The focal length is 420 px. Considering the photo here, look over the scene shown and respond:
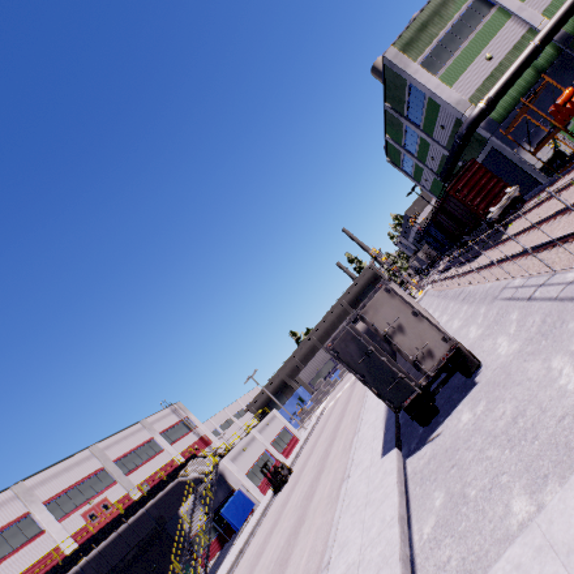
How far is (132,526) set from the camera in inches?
1524

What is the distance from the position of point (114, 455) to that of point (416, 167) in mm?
43697

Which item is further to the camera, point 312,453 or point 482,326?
point 312,453

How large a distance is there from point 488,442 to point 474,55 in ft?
96.0

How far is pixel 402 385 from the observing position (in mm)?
11660

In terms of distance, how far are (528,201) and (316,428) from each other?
32299 mm

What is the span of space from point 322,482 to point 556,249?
1500 cm

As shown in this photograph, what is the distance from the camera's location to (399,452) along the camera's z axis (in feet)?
41.3

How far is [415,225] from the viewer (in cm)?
7222

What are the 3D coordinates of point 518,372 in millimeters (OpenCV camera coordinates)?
(5660, 2047, 9713)

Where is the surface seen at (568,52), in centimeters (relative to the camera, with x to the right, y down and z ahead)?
(1987, -1652, 2606)

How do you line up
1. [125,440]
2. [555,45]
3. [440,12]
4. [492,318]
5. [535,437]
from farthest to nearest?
[125,440] > [440,12] > [555,45] > [492,318] > [535,437]

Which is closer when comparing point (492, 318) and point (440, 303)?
point (492, 318)

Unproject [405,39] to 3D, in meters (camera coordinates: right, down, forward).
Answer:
(8.91, -18.51, 28.93)

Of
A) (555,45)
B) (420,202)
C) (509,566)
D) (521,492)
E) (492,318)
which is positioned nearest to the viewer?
(509,566)

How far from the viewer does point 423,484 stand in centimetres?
1017

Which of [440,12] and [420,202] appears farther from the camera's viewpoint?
[420,202]

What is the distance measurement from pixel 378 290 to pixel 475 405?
13.2ft

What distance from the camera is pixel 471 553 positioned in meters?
6.57

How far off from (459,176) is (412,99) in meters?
9.19

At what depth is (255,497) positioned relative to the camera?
125ft

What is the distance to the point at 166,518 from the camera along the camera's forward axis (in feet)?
137

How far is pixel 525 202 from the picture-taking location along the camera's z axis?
85.9ft
